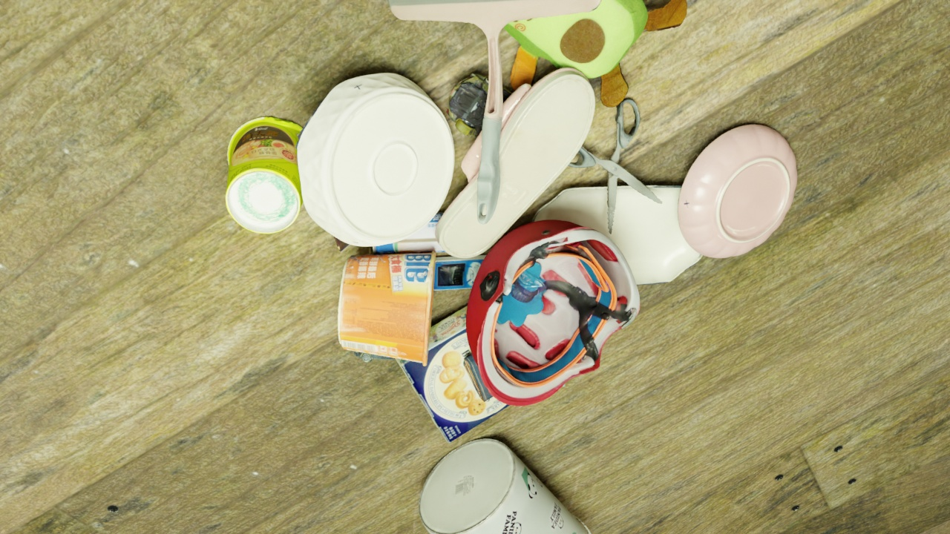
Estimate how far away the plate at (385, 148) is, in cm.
78.9
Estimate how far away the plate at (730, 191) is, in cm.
92.9
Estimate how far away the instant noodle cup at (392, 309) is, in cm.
87.4
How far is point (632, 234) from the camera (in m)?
0.94
